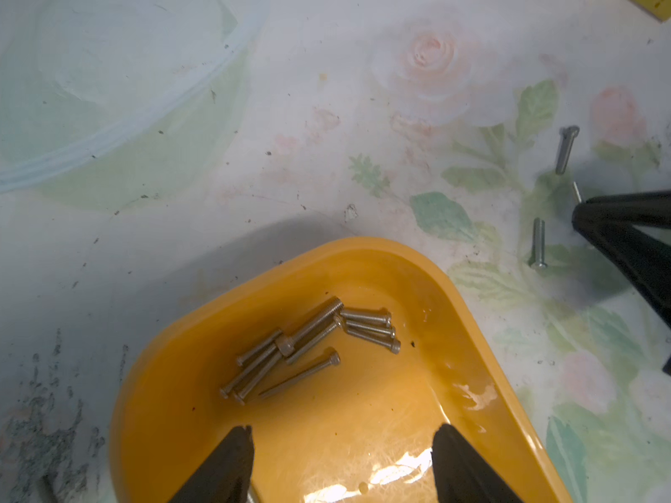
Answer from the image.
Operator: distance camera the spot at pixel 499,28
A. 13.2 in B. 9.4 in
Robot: B. 9.4 in
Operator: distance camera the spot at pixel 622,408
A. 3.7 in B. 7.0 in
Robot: B. 7.0 in
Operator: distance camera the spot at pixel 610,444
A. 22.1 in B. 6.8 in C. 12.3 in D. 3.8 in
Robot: B. 6.8 in
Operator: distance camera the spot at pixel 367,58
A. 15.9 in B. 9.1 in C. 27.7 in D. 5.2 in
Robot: B. 9.1 in
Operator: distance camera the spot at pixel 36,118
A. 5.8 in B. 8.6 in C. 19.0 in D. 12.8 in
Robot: B. 8.6 in
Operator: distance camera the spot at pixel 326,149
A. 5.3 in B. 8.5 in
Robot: B. 8.5 in
